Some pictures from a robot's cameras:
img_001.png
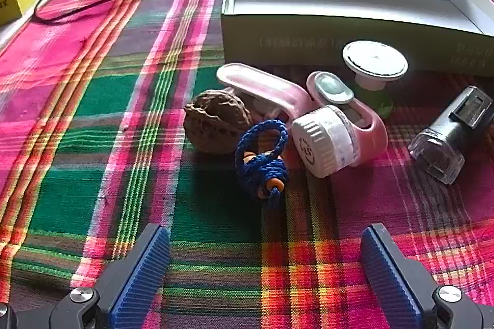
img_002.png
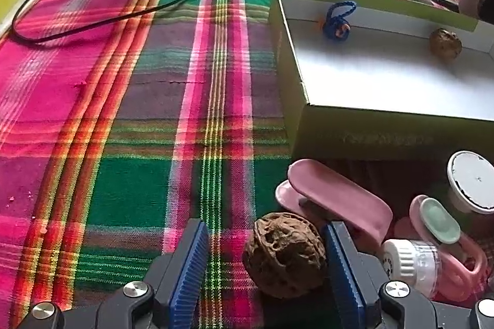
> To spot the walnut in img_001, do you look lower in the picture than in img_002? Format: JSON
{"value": "no"}
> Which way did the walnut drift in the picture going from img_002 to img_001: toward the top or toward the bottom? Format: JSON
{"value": "toward the top"}
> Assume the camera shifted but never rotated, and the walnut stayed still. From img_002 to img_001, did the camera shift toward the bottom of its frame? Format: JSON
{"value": "yes"}
